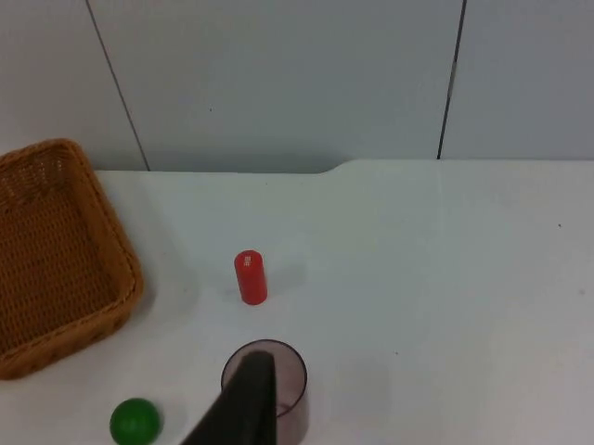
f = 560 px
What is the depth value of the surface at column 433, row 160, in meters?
Somewhere near 0.752 m.

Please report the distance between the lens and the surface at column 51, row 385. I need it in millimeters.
Around 570 mm.

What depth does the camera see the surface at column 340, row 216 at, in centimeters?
The depth is 69.7 cm.

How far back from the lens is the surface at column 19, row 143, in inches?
31.2 in, roughly.

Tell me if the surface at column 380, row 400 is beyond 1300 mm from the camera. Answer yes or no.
No

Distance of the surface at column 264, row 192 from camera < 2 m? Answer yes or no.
Yes

